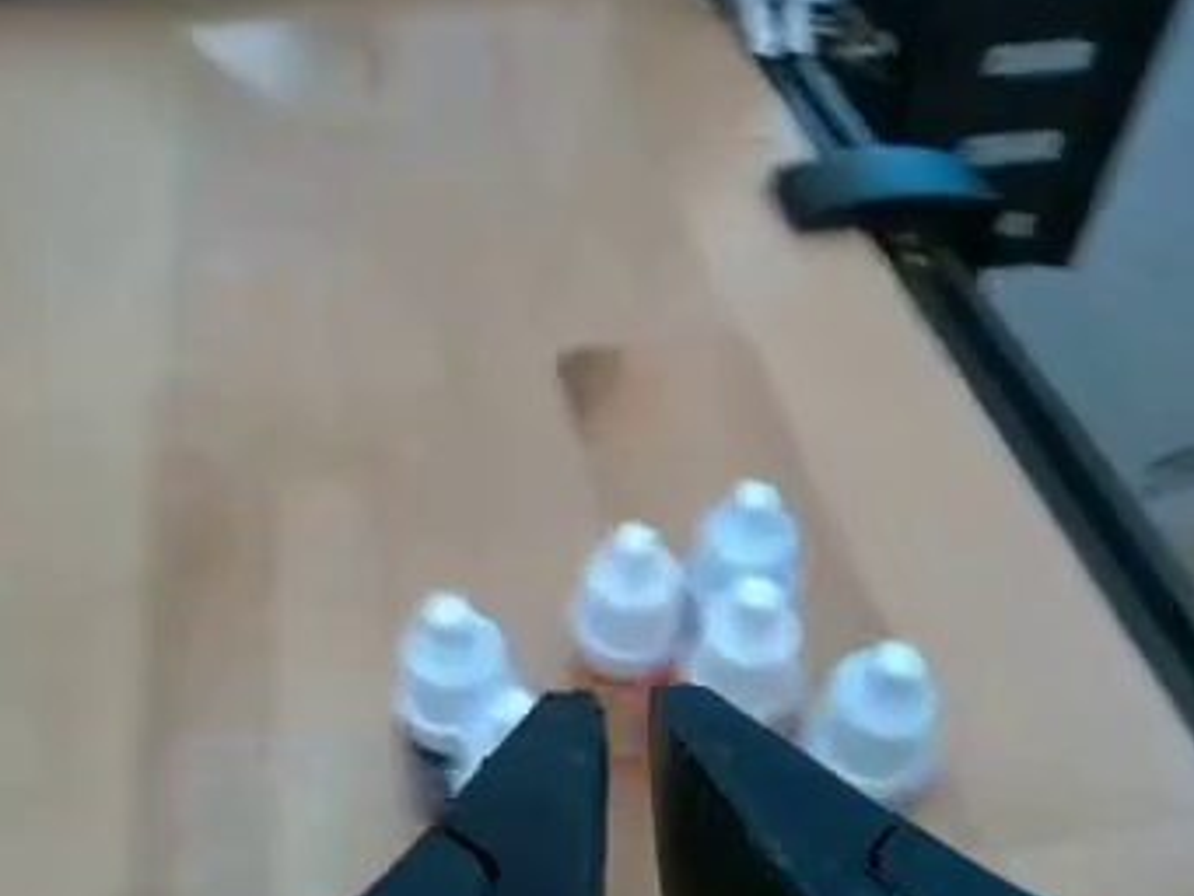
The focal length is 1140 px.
Prompt: Along the viewing direction, how far away is the white cap at (628, 603)? Roughly is fine.
Response: 17 centimetres

Prompt: check: width of the white cap at (628, 603) < 3 centimetres? Answer yes or no.
Response: Yes

